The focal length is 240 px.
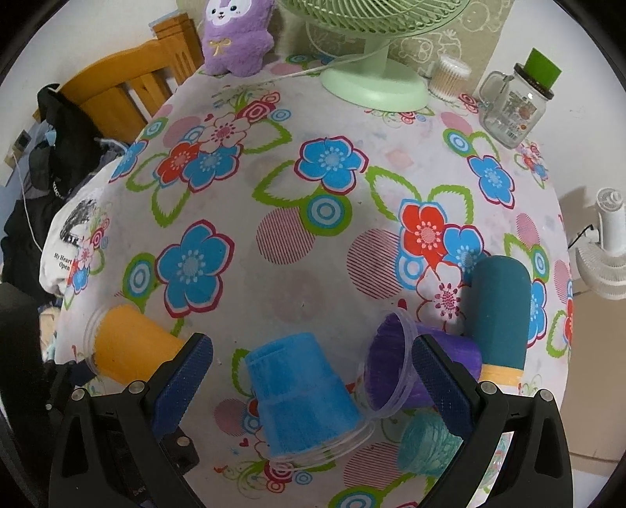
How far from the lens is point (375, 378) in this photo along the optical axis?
6.80 inches

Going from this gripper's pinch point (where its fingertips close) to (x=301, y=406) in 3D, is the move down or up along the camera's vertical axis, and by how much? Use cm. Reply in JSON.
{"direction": "down", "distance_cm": 4.4}

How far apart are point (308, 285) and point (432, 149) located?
9.07 inches

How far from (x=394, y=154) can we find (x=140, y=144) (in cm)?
36.8

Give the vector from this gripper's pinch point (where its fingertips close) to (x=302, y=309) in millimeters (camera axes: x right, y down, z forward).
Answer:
(-8, -2, 69)

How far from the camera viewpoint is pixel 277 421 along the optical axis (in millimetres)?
122

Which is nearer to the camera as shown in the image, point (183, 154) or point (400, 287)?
point (400, 287)

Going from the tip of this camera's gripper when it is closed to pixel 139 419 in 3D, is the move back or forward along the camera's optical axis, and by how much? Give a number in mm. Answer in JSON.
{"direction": "back", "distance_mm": 82}

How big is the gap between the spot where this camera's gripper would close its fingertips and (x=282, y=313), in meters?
0.07

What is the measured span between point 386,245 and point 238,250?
136 millimetres

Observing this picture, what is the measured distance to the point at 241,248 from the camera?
21.5cm

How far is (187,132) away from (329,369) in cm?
33.8

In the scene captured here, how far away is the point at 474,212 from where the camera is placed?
22.3 cm

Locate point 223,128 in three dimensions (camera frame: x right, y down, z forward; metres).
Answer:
(-0.116, -0.183, 0.264)

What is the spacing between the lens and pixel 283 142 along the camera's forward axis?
25.2 centimetres

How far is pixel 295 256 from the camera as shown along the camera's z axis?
0.694ft

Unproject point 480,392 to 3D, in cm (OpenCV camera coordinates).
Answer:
(5.9, 4.4, 6.0)

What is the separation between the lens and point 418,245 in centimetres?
21.3

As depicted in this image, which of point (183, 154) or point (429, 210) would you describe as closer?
point (429, 210)

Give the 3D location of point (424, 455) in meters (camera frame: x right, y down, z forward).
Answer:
(0.080, 0.133, 0.118)

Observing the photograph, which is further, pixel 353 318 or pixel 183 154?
pixel 183 154

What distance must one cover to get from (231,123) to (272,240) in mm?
187

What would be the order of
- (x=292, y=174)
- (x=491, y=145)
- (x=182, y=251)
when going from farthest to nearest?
(x=491, y=145), (x=292, y=174), (x=182, y=251)

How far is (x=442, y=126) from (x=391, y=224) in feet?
0.67

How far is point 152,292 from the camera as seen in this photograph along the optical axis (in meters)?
0.20

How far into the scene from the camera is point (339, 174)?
23.6cm

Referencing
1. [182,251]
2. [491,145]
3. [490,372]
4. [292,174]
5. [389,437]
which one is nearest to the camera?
[490,372]
